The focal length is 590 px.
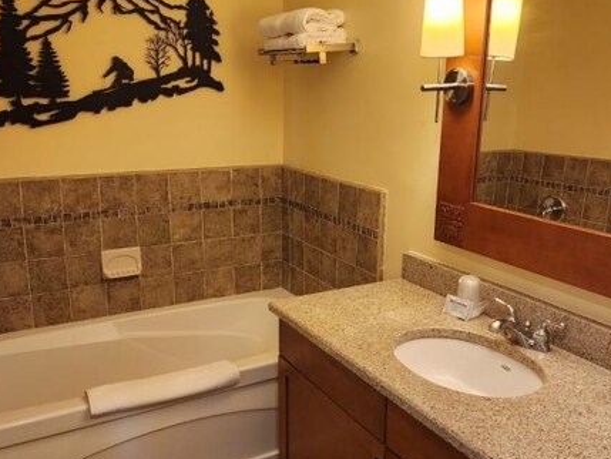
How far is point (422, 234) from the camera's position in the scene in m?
2.18

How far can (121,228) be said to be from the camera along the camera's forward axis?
278 centimetres

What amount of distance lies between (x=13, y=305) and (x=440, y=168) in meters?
1.95

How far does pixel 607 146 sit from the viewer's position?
1.50 m

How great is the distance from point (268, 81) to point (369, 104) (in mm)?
797

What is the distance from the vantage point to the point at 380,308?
1.95 m

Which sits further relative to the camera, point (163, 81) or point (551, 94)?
point (163, 81)

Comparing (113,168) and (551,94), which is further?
(113,168)

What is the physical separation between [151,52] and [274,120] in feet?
2.31

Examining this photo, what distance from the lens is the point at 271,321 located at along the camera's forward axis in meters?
3.07

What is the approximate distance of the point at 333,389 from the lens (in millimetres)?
1738

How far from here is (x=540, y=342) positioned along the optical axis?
5.35ft

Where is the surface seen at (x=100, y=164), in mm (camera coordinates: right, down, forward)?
(-939, -296, 2691)

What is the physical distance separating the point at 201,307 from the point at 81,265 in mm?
615

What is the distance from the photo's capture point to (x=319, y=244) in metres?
2.84

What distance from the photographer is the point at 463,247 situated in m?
1.96

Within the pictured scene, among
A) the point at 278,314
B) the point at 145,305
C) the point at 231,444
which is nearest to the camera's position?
the point at 278,314

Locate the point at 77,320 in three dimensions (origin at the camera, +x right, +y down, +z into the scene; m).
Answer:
(-1.08, 0.43, 2.78)

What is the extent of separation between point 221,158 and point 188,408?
1281mm

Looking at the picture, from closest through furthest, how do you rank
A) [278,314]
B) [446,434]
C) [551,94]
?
[446,434] < [551,94] < [278,314]

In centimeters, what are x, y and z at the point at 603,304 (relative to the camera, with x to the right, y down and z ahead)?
(79, 20, 155)

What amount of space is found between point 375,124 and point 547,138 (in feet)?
2.75

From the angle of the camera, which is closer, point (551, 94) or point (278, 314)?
point (551, 94)
